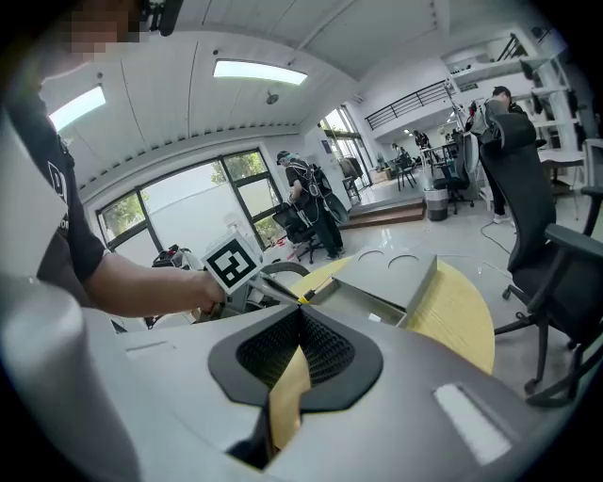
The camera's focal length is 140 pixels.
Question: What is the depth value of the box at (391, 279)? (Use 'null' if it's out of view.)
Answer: approx. 0.30 metres

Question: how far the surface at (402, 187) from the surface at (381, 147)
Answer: approx. 4.99 metres

